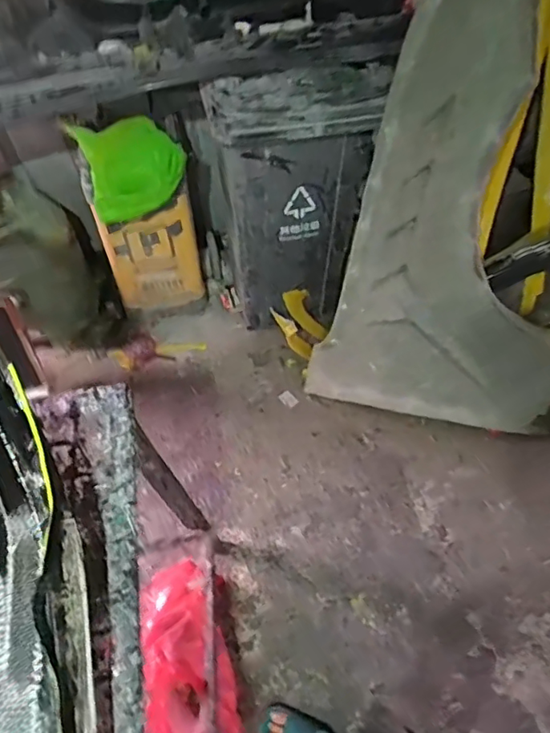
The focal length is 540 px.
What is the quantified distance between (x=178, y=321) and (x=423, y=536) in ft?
3.827

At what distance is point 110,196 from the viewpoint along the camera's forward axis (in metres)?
1.575

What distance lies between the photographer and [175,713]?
123.4 centimetres

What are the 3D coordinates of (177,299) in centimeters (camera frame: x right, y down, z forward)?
(-36.9, -25.3, 203.1)

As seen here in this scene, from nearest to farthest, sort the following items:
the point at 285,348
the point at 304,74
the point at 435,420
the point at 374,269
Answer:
the point at 304,74 → the point at 374,269 → the point at 435,420 → the point at 285,348

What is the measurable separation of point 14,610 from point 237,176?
1143 mm

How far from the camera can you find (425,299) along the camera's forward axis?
5.119 feet

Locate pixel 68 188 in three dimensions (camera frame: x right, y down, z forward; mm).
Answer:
(-759, -653, 1973)

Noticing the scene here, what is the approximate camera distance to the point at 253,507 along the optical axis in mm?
1626

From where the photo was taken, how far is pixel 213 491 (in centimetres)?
164.7

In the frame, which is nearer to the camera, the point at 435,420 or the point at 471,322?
the point at 471,322

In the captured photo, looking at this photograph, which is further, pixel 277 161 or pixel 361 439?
pixel 361 439

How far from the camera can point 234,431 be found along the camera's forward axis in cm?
179.6

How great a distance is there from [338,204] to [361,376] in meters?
0.543

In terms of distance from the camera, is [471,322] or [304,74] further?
[471,322]

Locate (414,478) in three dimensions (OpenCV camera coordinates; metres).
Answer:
(0.435, 0.348, 1.669)

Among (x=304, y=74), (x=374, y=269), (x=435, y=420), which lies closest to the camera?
(x=304, y=74)

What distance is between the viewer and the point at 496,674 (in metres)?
1.348

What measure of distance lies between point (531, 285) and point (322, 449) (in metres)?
0.806

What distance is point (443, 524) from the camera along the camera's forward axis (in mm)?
1589

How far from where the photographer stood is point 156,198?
1557 millimetres

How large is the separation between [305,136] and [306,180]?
7.97 inches

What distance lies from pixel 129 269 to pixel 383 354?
92.2cm
